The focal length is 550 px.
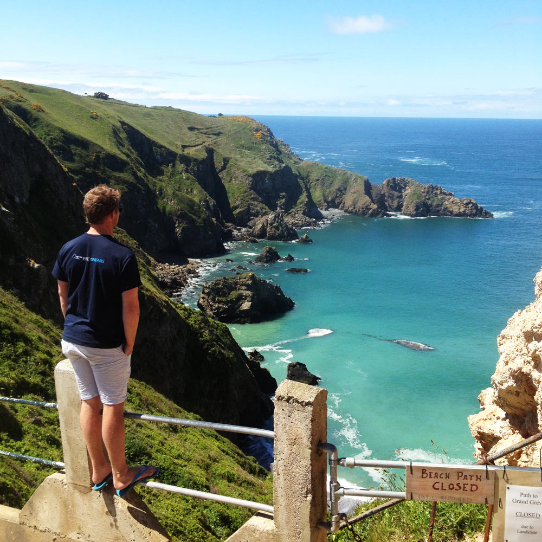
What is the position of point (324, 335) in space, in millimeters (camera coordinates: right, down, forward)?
(6024, 7235, 61500)

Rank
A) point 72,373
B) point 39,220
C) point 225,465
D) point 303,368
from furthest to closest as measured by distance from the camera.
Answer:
point 303,368 > point 39,220 > point 225,465 > point 72,373

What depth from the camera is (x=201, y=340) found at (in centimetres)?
3541

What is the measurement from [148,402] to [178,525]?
11.1 metres

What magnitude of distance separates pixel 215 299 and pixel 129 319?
61422 millimetres

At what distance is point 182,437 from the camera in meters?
20.2

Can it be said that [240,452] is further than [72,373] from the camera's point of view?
Yes

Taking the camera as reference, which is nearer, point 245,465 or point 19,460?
point 19,460

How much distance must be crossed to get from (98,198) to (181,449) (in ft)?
48.6

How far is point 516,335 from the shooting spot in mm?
10445

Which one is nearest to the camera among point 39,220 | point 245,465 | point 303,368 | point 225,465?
point 225,465

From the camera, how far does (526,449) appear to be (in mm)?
8914

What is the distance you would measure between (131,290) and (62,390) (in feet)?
4.27

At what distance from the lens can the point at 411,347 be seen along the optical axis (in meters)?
59.0

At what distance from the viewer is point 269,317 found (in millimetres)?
67188

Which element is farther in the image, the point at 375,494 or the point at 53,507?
the point at 53,507

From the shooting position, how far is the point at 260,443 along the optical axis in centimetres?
3616

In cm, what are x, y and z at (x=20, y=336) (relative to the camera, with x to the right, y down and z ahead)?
(-878, 231, 1933)

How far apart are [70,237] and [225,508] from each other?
26282 mm

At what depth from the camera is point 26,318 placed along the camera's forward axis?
22.8 metres

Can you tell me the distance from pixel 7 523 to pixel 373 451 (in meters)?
35.9

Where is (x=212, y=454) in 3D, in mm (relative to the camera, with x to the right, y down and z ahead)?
(-2176, 6789, 20375)

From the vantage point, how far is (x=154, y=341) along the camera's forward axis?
31.3m
